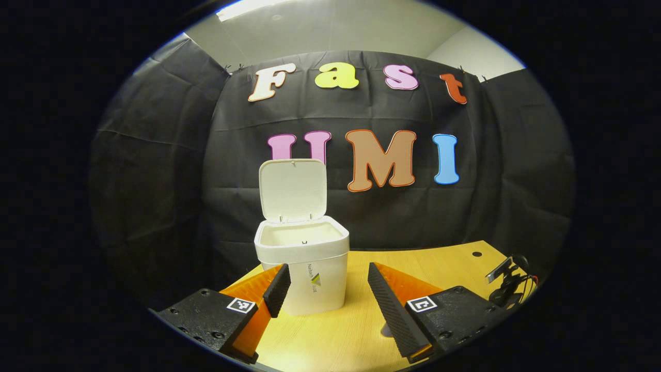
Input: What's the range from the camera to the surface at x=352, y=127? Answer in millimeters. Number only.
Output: 679
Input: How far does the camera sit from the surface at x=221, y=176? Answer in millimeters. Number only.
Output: 746
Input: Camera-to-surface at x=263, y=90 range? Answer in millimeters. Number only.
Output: 710
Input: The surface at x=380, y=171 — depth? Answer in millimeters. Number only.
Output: 678
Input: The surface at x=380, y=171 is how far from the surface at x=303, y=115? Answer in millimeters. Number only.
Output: 467
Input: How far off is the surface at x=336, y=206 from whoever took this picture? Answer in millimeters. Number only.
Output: 738
